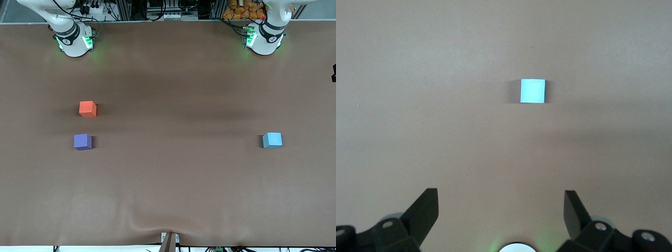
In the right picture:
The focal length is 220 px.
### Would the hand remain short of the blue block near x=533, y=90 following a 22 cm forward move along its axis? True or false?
True.

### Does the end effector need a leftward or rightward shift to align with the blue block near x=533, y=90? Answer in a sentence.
From the hand's current position, the blue block near x=533, y=90 is to the right.

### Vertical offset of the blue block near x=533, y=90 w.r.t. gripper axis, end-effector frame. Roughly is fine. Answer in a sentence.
In gripper coordinates, the vertical delta from the gripper's pointing axis to the blue block near x=533, y=90 is 11 cm up.

